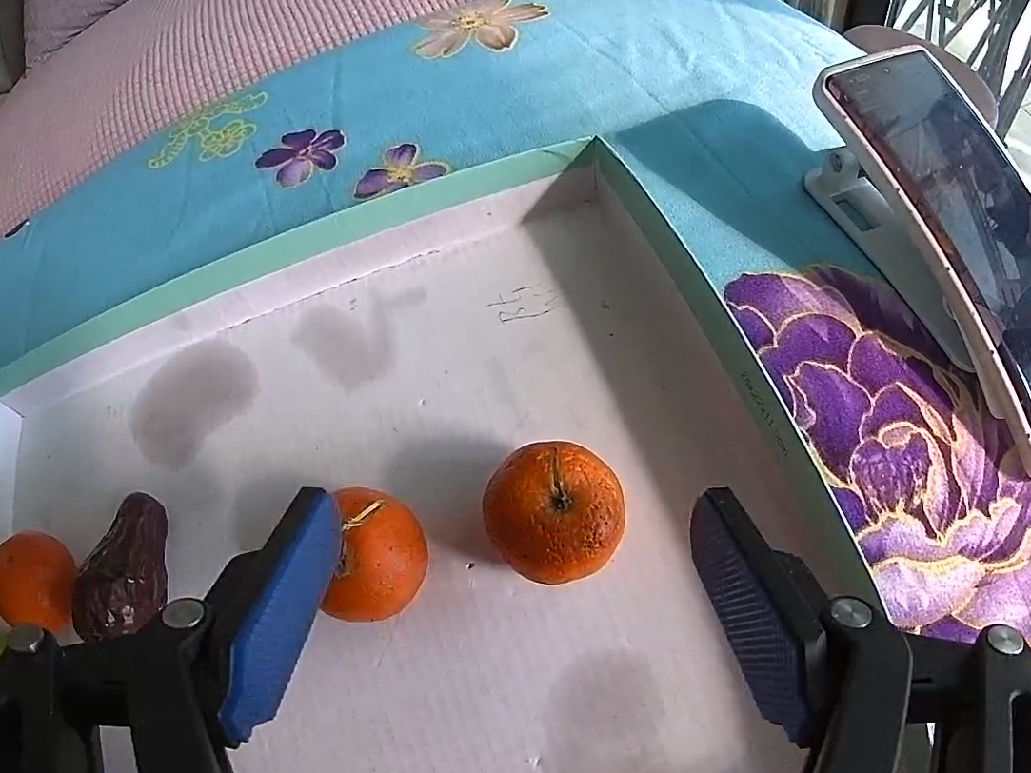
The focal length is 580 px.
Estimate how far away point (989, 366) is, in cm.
14.1
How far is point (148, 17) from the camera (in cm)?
42.8
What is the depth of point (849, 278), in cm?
18.3
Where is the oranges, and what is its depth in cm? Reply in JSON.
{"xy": [555, 524], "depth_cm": 13.0}
